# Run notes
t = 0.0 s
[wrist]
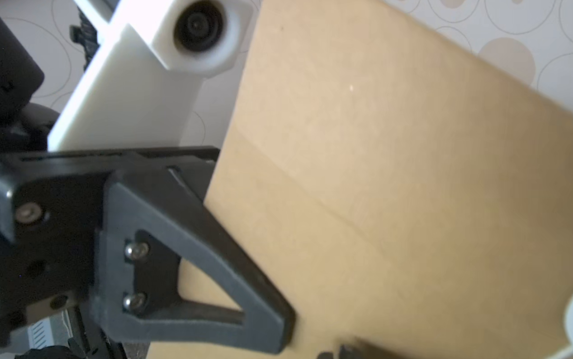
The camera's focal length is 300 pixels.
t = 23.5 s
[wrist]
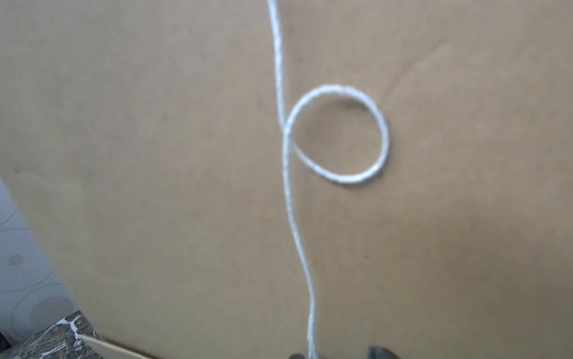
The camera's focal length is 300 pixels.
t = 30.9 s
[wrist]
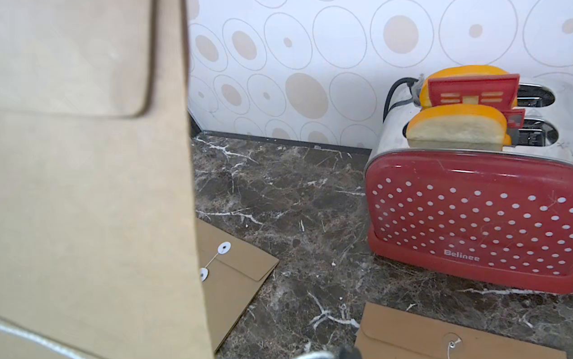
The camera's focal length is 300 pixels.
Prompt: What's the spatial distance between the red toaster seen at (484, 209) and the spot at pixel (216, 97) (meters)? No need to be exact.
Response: 0.70 m

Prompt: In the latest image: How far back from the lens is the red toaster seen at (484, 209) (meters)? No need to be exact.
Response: 0.29 m

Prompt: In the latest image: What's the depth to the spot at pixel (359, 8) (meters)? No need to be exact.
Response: 0.48 m

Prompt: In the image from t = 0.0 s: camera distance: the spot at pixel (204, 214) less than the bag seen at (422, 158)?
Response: No

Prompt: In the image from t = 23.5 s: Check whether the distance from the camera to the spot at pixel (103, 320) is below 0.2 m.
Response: Yes

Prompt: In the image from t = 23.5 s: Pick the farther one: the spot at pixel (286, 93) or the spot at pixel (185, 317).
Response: The spot at pixel (185, 317)

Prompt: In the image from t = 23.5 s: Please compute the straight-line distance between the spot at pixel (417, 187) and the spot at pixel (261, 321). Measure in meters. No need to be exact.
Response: 0.07 m

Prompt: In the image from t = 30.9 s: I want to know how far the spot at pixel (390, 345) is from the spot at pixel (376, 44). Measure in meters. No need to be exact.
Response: 0.43 m

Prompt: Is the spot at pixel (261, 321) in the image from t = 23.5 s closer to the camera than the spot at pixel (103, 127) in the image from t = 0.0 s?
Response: Yes

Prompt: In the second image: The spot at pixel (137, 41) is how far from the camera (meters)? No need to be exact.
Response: 0.08 m

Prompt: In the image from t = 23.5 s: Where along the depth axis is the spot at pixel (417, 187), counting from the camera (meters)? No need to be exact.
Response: 0.06 m

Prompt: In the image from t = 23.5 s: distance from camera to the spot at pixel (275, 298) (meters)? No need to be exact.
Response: 0.10 m

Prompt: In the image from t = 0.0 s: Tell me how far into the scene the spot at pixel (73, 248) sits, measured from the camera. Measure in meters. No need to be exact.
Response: 0.13 m

